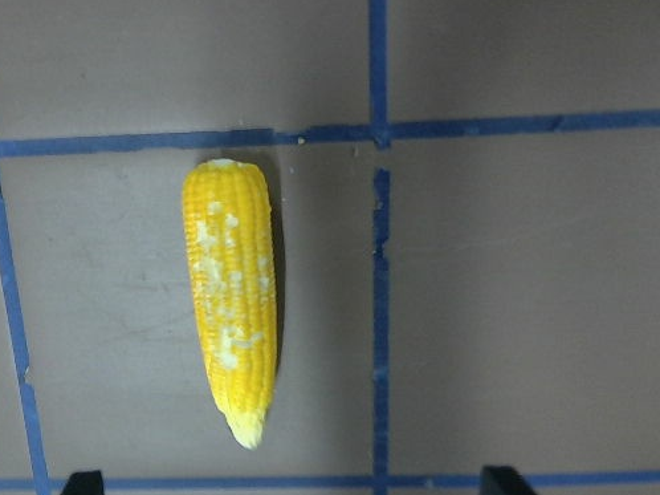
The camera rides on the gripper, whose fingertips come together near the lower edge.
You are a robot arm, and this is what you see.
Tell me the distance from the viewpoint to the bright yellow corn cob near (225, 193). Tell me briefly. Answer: Close to 13.0 in.
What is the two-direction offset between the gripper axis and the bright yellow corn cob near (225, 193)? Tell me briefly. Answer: 0.8 in left and 3.0 in up, then it's aligned.
